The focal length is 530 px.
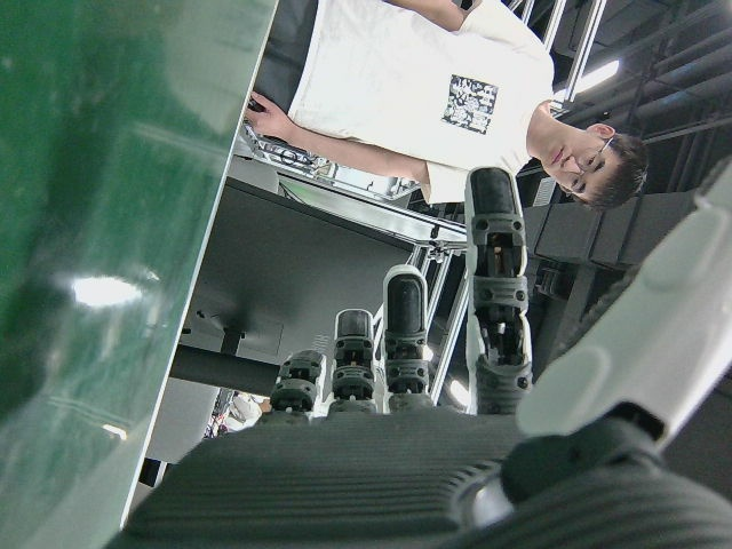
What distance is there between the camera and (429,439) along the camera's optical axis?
0.086 meters

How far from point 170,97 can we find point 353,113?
131.2cm

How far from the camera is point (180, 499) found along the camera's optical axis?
0.077 meters

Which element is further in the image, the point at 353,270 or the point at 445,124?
the point at 445,124

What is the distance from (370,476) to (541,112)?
5.064 feet

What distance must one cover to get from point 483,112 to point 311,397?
1370 mm

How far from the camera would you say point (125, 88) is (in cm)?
10.0

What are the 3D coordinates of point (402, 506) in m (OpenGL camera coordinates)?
(0.005, -0.031, -0.072)

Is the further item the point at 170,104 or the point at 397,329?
the point at 397,329

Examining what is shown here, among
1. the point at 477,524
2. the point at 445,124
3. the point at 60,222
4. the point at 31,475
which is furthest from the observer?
the point at 445,124

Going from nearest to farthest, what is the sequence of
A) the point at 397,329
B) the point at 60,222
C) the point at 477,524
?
1. the point at 477,524
2. the point at 60,222
3. the point at 397,329

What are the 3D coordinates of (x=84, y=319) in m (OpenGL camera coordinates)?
(-0.063, -0.009, -0.118)

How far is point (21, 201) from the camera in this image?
76 mm

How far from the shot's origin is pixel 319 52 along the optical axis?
1.280m

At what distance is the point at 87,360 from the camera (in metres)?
0.129

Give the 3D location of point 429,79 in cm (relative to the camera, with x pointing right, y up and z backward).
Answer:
(16.0, 51.4, -136.9)

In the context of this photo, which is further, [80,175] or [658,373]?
[80,175]

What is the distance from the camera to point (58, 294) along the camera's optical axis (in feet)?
0.330

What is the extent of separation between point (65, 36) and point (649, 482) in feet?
0.314

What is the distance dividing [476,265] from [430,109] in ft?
4.327

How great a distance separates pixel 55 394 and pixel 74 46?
75 mm

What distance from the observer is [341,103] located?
1358 mm

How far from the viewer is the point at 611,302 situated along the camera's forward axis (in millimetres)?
77
